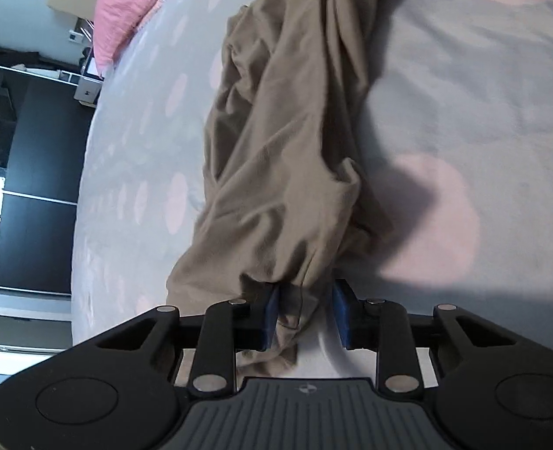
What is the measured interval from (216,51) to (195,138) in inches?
4.69

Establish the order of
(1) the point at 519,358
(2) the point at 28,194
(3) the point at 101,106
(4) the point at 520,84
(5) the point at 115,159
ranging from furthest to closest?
(2) the point at 28,194 → (3) the point at 101,106 → (5) the point at 115,159 → (4) the point at 520,84 → (1) the point at 519,358

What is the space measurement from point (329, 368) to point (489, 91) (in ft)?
0.599

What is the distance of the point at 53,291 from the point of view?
208.2cm

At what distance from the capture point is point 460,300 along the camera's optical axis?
0.448 ft

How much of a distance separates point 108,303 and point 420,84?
71.2 cm

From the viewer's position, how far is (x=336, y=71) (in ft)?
0.611

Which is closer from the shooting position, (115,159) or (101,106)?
(115,159)

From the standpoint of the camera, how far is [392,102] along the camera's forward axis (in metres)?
0.175

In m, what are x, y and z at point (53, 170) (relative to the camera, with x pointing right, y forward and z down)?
(-1.708, 2.054, -0.386)

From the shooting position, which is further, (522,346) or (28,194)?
(28,194)

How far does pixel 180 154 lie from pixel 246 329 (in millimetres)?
343

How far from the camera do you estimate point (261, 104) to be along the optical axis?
0.220 metres

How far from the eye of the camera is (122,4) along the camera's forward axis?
838 millimetres

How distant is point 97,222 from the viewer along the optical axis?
2.754ft

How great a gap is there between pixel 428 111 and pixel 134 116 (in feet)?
2.173

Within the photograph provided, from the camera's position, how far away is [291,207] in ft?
0.561

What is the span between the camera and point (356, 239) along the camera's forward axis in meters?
0.173

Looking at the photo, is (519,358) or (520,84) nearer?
(519,358)

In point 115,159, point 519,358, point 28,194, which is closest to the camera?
point 519,358

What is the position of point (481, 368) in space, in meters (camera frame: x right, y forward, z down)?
(0.045, 0.057, 0.033)

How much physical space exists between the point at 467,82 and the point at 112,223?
70.5 cm

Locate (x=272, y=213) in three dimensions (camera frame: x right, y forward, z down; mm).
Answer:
(-2, 177, -6)
